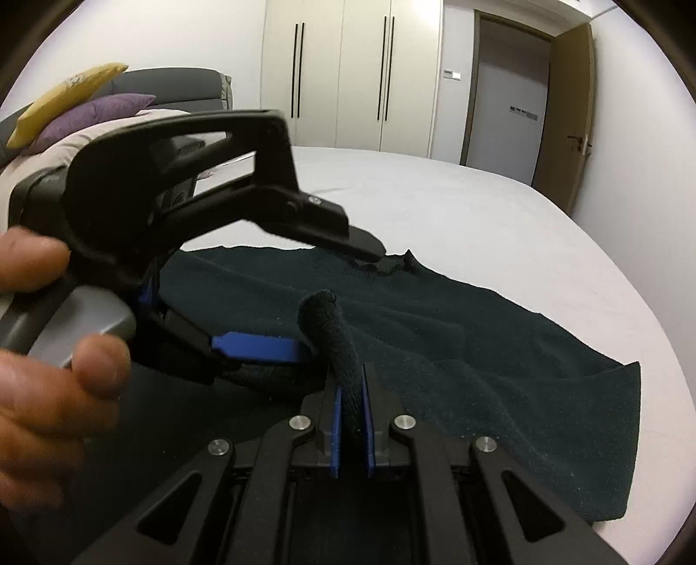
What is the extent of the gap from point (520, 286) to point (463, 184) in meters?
0.60

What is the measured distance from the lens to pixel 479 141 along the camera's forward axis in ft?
8.52

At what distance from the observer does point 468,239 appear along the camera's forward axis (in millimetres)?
403

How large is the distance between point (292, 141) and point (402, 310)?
2565 mm

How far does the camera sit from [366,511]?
0.10 meters

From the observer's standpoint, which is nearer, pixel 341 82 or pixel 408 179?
pixel 408 179

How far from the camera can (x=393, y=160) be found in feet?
3.40

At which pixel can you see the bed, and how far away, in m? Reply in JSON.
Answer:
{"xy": [479, 209], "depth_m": 0.553}

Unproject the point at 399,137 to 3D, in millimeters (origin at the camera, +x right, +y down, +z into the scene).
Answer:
(431, -1406, 1952)

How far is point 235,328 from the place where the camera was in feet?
0.72

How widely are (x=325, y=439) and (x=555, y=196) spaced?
2820mm

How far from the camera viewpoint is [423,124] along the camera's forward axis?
5.988 feet

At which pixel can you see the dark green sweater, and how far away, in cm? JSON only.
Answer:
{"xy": [500, 343], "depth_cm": 19.8}

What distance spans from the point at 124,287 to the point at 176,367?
5.4cm

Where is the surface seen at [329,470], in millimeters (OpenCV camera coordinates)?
(-6, 47, 63)

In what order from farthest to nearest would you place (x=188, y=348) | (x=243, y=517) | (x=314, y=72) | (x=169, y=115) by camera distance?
(x=314, y=72) → (x=169, y=115) → (x=188, y=348) → (x=243, y=517)

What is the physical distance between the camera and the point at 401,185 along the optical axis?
2.151 ft

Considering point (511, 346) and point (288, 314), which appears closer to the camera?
point (511, 346)

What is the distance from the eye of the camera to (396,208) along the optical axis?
19.64 inches
